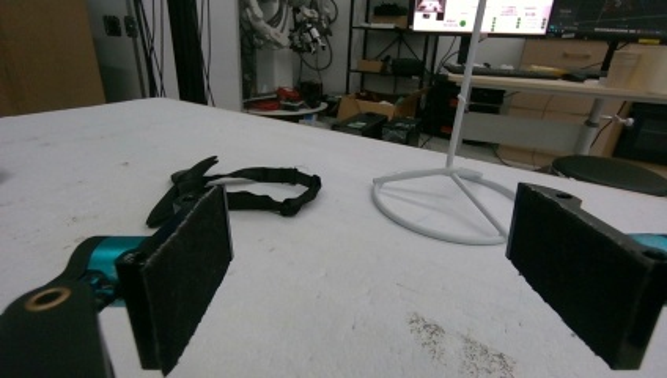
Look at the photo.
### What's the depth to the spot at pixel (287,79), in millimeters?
3186 millimeters

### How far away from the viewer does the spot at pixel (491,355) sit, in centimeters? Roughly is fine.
16 centimeters

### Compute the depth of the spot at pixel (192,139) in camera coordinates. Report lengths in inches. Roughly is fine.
17 inches

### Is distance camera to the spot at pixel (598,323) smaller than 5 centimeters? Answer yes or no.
no

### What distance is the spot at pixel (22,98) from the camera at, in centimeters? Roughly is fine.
152 centimeters

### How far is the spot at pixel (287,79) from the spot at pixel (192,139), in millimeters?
2918 millimeters

